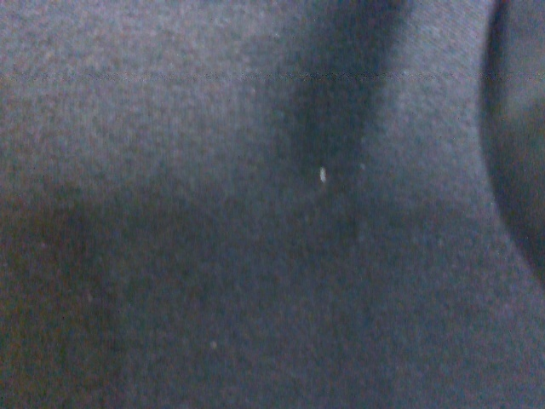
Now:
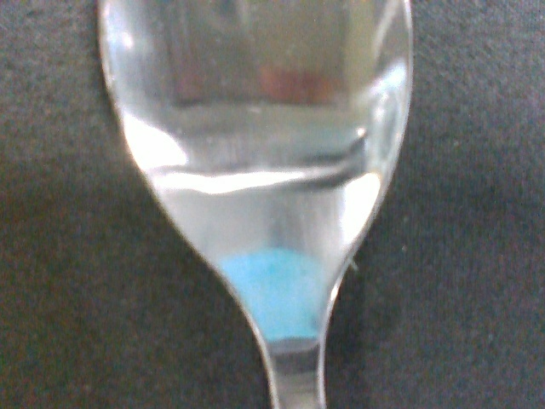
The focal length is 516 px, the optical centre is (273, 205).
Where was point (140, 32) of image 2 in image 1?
out of view
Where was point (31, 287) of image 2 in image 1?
[38, 210]
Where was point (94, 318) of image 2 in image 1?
[94, 235]
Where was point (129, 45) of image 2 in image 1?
out of view
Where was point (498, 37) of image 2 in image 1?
out of view
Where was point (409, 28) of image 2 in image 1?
out of view
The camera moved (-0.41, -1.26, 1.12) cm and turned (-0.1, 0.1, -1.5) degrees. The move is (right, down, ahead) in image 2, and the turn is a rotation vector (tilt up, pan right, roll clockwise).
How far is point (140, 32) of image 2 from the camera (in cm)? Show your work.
In image 1: out of view, so can't triangulate
Depth ≈ 7.5 cm
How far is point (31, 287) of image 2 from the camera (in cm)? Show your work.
In image 1: (38, 210)
Lens distortion: small
Corrected for the turn = (38, 210) rotated by (0.1, -0.1, 1.5) degrees = (37, 203)
Disparity in y = 203 - 287 = -84 px
Pixels from centre = 203 - 205 = -2 px
Depth = (focal length * move down - pixels from centre * move ahead) / disparity = (516 * (-1.26) - (-2) * 1.12) / (-84) = (-650.16 - (-2.24)) / (-84) = -647.92 / (-84) = 7.7 cm
